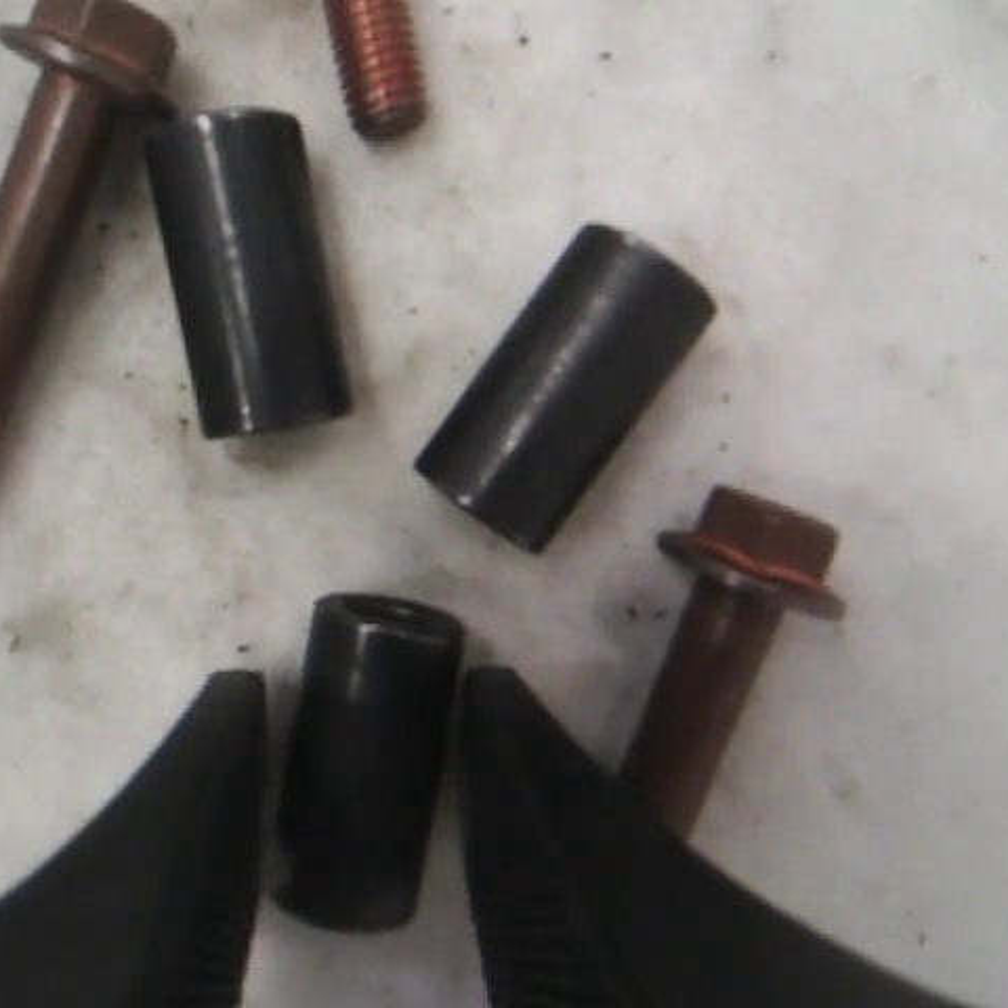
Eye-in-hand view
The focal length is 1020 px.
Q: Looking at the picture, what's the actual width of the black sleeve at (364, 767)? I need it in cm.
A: 1.7 cm.
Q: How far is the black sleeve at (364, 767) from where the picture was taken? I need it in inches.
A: 4.3 in.
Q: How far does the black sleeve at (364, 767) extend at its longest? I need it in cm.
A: 3.6 cm.
